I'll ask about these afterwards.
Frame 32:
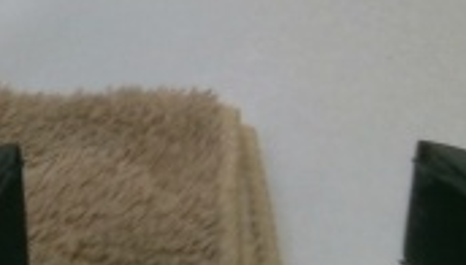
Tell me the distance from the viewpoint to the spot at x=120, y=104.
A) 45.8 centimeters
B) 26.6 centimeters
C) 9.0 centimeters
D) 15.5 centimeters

D)

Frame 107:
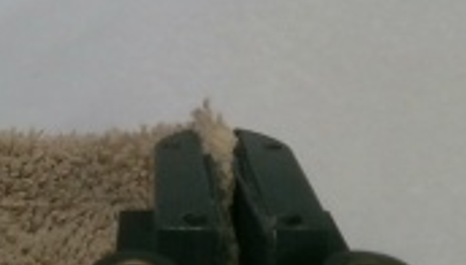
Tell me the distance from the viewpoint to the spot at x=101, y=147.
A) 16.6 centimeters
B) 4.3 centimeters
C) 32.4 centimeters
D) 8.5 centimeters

A)

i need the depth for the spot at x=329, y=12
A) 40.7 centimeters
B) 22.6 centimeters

B)

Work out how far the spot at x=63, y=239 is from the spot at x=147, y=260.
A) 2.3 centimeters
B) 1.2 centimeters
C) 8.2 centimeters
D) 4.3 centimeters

C)

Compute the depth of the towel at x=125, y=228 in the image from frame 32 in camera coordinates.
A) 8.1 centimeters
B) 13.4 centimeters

B)

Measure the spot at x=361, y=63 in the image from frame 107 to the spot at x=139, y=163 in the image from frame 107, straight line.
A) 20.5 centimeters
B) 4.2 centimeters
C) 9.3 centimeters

C)

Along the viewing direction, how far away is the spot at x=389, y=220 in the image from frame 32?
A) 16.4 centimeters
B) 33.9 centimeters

A)

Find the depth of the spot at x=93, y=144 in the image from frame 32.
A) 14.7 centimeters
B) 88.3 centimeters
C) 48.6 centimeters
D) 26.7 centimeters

A)

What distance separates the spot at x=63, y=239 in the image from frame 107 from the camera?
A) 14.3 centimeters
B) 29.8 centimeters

A)

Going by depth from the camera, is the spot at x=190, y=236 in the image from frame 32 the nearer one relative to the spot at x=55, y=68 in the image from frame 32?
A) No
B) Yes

B)

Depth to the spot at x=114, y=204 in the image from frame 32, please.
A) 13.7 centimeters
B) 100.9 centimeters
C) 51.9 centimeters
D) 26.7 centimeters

A)

